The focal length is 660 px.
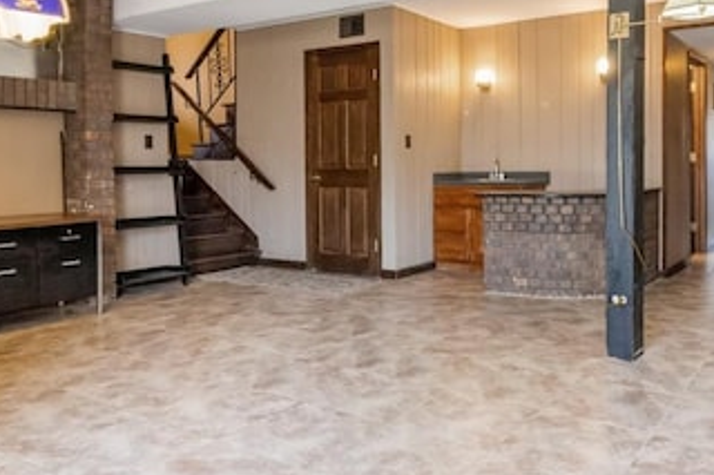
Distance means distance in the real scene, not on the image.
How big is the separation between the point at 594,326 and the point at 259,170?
4302mm

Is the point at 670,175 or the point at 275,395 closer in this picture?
the point at 275,395

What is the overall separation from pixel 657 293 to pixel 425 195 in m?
2.49

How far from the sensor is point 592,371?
3.46 m

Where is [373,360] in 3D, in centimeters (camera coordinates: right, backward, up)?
(12, -385, -69)

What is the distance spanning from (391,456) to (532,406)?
78 cm

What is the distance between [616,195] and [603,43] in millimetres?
3103

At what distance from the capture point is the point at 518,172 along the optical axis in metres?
6.86

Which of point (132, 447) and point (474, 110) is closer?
point (132, 447)

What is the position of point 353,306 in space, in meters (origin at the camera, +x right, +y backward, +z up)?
(0.01, -5.30, -0.53)

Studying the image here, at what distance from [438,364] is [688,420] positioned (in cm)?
138

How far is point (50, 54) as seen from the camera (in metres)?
5.60

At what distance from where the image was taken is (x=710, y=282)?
5776mm

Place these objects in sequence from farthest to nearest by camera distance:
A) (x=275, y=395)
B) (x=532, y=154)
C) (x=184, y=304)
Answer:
(x=532, y=154) → (x=184, y=304) → (x=275, y=395)

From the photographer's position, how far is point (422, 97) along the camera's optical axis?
6.62m

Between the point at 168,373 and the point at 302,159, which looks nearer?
the point at 168,373

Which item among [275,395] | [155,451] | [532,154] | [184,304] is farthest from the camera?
[532,154]

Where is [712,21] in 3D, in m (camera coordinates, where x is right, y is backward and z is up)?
(3.05, -5.11, 1.85)

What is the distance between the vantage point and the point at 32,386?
3675 mm

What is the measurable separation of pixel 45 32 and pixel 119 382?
1.89 m

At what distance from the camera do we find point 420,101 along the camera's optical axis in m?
6.60

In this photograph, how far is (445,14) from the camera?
6.49 metres

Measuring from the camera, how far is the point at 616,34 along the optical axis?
3448 millimetres
